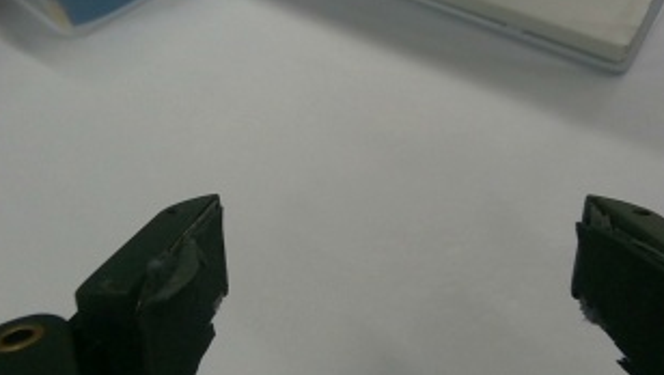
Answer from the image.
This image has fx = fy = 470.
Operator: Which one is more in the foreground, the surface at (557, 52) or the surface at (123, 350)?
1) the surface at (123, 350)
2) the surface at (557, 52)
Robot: 1
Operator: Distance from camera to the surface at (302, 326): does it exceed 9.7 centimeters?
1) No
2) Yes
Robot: 2
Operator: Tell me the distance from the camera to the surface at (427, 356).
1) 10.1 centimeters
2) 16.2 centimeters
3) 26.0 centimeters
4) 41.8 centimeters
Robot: 2
